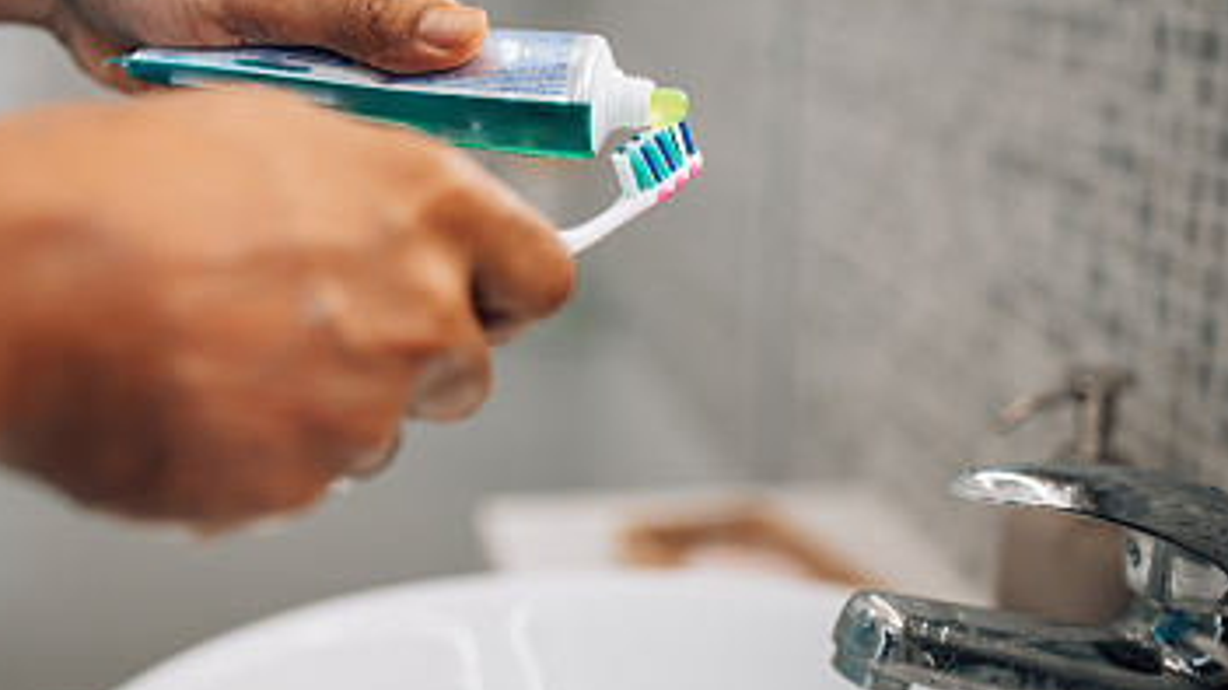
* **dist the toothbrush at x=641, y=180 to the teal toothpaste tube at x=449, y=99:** 5 centimeters
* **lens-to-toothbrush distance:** 51 centimeters
